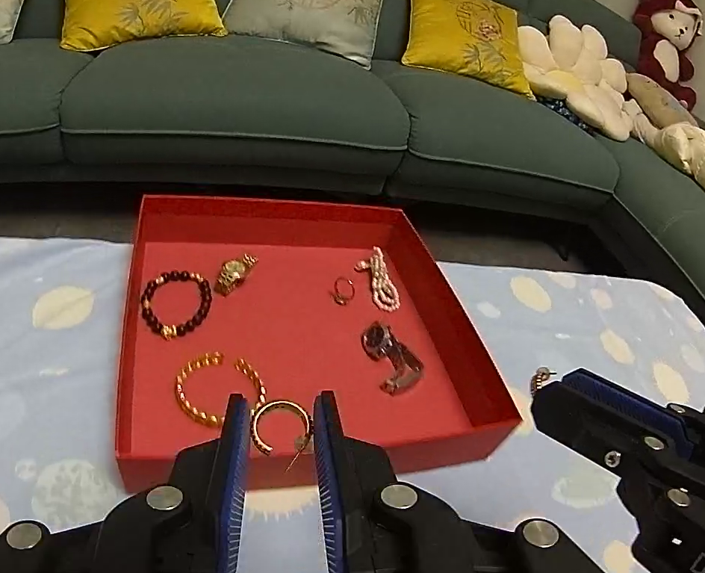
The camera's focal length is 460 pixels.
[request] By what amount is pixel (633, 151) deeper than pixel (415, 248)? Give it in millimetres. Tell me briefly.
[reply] Pixel (633, 151) sits 831 mm further back.
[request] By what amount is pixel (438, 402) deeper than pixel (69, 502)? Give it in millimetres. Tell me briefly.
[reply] Pixel (438, 402) sits 132 mm further back.
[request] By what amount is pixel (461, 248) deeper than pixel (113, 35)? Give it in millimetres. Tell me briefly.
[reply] Pixel (461, 248) sits 392 mm further back.
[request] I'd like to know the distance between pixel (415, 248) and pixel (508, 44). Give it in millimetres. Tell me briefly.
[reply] 1182 mm or so.
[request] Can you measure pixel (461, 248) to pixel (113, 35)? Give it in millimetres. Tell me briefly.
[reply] They're about 1070 mm apart.
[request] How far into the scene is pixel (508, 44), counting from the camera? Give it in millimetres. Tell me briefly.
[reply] Somewhere near 1244 mm.
